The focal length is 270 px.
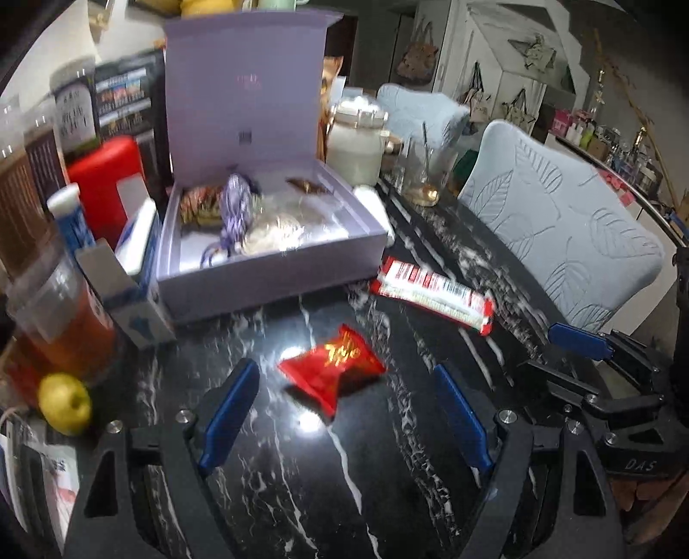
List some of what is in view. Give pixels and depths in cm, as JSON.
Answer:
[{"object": "open lilac box", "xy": [275, 275], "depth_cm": 23.1}]

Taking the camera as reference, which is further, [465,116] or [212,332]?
[465,116]

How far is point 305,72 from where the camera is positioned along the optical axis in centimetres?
27.6

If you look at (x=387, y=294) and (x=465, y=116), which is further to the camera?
(x=465, y=116)

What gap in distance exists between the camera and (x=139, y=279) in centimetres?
15.3

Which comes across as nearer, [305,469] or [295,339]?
[305,469]

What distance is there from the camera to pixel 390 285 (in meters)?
0.28

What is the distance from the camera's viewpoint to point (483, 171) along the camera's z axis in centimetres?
45.9

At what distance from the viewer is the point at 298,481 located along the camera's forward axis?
0.14 metres

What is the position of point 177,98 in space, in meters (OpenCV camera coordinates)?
(-0.218, -0.254, 0.226)

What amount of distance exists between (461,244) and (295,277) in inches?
10.41

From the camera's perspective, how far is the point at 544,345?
0.25 metres

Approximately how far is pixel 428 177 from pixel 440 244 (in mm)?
128

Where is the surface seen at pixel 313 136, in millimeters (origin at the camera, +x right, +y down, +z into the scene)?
(-46, -239, 355)

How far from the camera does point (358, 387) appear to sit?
0.20m

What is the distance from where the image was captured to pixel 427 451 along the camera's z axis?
0.17 m

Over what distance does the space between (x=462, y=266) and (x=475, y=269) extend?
0.02 m

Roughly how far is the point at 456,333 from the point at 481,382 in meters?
0.06
